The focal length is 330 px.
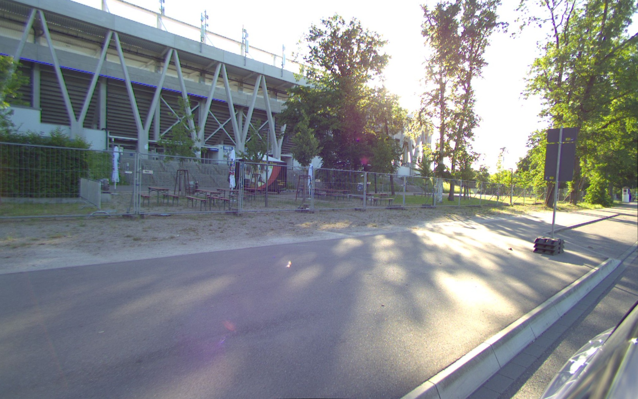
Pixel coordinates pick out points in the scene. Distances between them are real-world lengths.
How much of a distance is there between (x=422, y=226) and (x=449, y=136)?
24438 mm

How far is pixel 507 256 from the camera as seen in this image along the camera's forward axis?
23.0 ft

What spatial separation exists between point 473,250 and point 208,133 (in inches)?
2835

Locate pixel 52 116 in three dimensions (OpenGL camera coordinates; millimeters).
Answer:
(-44314, 12836, -55792)

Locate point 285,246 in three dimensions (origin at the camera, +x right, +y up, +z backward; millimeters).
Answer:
(-635, -1044, -7112)

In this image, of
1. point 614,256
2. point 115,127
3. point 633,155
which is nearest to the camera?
point 614,256

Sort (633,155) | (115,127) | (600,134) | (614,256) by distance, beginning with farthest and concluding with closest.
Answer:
(115,127) → (633,155) → (600,134) → (614,256)

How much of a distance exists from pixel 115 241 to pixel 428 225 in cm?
992

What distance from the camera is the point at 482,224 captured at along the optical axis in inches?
524

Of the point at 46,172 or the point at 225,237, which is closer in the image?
the point at 225,237

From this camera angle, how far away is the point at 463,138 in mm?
32577

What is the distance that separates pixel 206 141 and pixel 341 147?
163 ft

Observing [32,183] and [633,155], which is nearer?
[32,183]

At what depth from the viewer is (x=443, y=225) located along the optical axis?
40.9 ft

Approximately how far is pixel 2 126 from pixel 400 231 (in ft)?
44.9

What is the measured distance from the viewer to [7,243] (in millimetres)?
6015

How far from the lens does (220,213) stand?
1190cm

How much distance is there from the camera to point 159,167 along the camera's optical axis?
45.4 m

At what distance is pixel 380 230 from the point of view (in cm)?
1028

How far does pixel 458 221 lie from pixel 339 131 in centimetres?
2390

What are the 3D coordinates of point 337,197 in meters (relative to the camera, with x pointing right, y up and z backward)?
(1.78, -0.14, -26.32)

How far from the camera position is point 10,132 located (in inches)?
496

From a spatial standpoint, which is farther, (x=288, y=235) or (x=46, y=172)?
(x=46, y=172)
